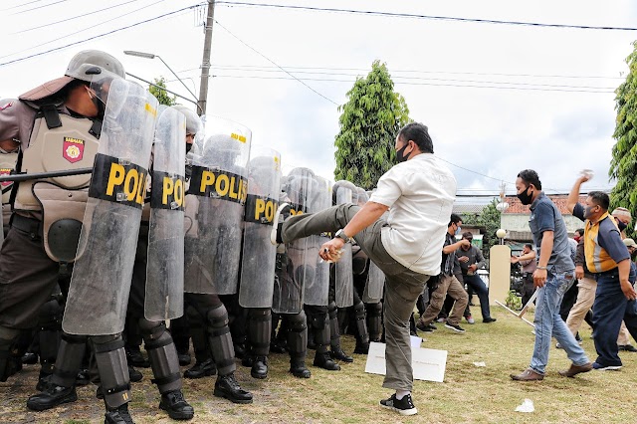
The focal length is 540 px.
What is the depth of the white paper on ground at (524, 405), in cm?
384.4
